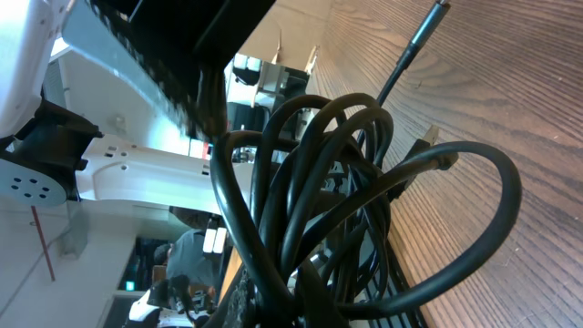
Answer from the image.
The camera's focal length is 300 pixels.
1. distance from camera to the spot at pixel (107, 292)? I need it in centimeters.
I'd say 353.0 centimeters.
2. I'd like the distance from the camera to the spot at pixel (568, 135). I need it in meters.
The depth is 0.197 meters.
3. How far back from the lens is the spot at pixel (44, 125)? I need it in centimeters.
About 31.3 centimeters from the camera.
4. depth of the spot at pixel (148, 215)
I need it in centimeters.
I'd say 431.0 centimeters.
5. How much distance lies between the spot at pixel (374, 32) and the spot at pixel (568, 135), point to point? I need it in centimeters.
Looks like 37.8 centimeters.
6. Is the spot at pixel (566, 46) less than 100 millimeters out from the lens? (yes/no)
No.
